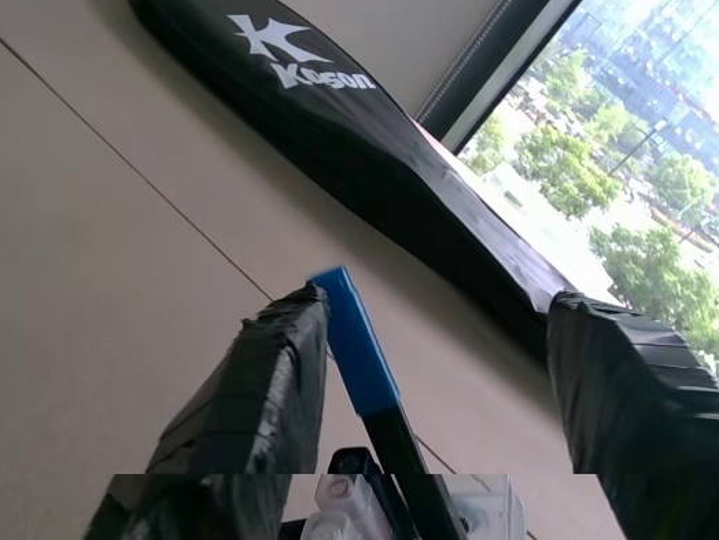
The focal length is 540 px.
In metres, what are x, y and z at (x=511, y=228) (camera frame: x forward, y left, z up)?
(0.384, -0.108, 0.030)

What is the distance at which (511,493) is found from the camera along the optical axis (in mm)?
143

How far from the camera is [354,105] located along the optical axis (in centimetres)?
39.4

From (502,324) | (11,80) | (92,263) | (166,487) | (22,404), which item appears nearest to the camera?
(166,487)

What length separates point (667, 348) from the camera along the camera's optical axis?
0.245 feet

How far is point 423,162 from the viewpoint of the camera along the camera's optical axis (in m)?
0.381

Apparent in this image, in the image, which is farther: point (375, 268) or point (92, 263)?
point (375, 268)

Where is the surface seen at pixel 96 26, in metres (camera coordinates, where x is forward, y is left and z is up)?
(0.372, 0.179, 0.166)

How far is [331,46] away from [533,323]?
0.298 m

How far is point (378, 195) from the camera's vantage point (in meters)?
0.354

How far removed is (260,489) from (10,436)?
139 mm

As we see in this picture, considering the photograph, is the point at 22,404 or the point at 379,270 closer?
the point at 22,404

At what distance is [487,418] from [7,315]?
225 mm

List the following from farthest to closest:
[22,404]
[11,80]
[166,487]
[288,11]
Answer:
[288,11], [11,80], [22,404], [166,487]

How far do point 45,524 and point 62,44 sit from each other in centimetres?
29.1

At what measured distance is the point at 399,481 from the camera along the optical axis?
0.126 m

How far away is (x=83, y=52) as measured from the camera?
1.114 ft

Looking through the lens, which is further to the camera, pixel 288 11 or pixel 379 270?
pixel 288 11

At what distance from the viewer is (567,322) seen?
0.098m

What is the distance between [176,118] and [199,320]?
0.164 meters

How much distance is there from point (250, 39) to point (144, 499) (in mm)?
380

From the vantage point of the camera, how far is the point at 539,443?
0.297 m

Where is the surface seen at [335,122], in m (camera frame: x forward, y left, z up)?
(0.347, 0.015, 0.094)
